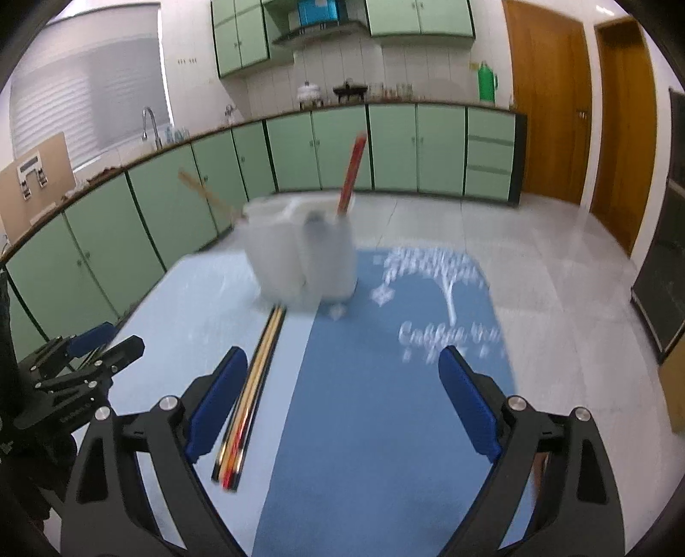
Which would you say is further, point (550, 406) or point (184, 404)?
point (550, 406)

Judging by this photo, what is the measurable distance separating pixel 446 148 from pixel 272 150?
1488mm

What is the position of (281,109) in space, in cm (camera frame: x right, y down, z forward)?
(-66.2, -182.0, 232.8)

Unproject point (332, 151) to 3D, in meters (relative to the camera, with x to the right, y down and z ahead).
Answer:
(-0.096, -1.054, 1.964)

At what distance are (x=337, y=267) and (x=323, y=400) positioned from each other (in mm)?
156

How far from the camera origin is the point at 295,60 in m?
1.93

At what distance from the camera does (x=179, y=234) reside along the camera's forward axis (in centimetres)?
141.0

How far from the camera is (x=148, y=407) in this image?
22.4 cm

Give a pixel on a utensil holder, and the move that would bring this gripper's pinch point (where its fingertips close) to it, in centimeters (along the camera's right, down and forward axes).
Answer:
[302,257], offset (-5.2, -6.4, 18.9)

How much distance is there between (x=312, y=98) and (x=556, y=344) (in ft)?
7.99

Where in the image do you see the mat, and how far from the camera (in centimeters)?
[385, 429], 20.5 centimeters

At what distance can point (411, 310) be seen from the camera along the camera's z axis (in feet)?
1.04

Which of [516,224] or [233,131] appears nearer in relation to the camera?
[516,224]

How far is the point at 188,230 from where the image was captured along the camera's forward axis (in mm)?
1474

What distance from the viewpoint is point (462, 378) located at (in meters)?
0.08

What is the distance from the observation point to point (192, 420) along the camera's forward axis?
61mm

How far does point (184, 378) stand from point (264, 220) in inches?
8.56

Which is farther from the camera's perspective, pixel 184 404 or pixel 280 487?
pixel 280 487

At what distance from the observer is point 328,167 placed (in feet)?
6.80
